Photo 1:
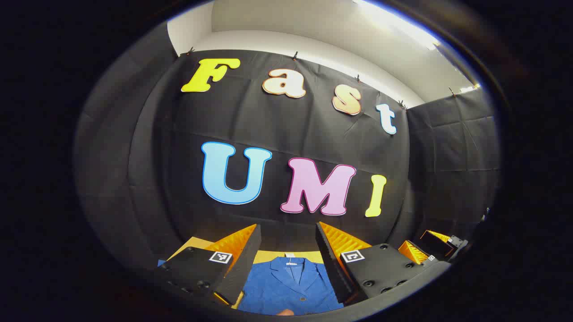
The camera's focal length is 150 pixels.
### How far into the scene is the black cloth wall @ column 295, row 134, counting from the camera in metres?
0.668m

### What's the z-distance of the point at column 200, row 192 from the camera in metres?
0.616m

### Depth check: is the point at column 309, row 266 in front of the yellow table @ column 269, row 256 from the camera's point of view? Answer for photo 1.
yes

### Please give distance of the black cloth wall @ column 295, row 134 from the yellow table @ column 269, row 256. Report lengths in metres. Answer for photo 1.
0.724m

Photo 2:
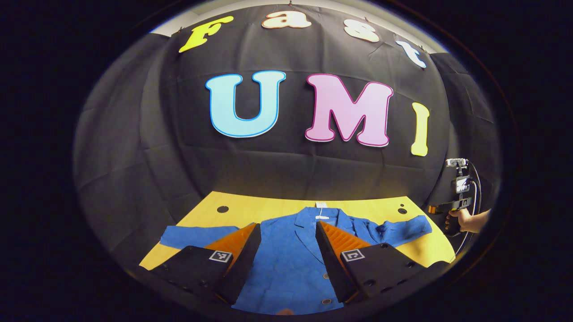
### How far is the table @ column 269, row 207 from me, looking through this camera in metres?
0.589m

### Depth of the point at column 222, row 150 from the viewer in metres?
0.586m

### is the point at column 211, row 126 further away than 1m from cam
no

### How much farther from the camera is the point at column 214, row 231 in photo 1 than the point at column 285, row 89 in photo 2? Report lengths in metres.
0.171m

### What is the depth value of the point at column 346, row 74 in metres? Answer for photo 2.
0.390m

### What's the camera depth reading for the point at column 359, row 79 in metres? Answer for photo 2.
0.388m

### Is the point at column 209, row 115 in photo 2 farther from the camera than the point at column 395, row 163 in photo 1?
no

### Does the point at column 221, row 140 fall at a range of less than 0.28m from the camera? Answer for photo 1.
no

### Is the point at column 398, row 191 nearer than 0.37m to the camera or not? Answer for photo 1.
no

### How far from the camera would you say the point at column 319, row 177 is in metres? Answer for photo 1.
0.671m

